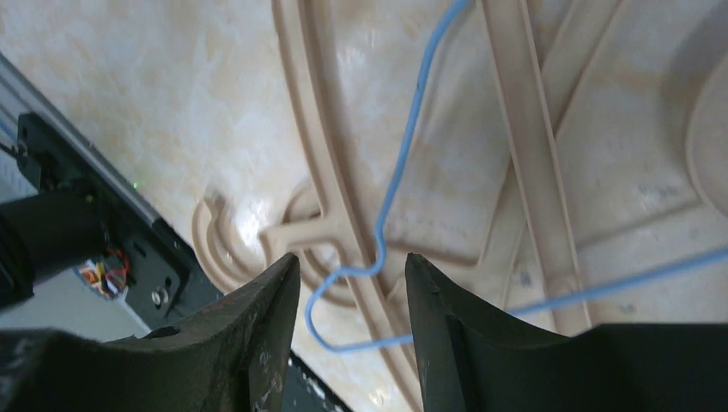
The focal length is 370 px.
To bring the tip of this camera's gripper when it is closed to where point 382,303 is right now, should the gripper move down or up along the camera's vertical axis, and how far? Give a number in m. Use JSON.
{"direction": "down", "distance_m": 0.032}

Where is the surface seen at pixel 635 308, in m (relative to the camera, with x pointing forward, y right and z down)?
(0.155, 0.114, 0.042)

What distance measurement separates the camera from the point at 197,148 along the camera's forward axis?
0.239 metres

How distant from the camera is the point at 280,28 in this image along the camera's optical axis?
0.181m

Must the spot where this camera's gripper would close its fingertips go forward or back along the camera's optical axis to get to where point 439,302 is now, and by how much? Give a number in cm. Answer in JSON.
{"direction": "back", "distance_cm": 5.5}

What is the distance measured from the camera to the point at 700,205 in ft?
0.435

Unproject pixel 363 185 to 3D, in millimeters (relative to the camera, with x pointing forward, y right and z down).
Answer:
(192, 0, -12)

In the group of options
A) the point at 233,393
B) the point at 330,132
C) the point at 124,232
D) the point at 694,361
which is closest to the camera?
the point at 694,361

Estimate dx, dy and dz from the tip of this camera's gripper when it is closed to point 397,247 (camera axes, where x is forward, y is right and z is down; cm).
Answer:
(4.7, 2.1, 0.0)

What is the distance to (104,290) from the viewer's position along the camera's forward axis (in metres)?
0.343

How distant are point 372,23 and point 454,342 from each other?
13.9 cm

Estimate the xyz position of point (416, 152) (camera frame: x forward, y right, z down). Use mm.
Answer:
(174, 25, -26)

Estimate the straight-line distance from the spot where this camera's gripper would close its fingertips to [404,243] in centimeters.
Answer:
5.2

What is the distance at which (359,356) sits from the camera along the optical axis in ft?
0.786

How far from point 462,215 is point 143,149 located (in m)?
0.227

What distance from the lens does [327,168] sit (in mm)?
193

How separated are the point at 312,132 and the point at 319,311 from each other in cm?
11.7

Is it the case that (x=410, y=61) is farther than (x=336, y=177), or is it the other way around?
(x=336, y=177)

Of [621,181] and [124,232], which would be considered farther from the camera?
[124,232]

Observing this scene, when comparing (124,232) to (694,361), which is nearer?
(694,361)

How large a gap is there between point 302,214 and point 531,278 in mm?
125

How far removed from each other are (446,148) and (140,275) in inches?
10.87

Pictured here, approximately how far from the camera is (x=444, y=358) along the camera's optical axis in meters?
0.088

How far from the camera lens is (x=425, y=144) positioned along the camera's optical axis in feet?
0.560

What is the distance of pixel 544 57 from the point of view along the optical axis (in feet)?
0.451

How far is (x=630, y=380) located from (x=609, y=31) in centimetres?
13.5

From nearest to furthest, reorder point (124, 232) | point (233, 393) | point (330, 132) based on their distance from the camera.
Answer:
point (233, 393), point (330, 132), point (124, 232)
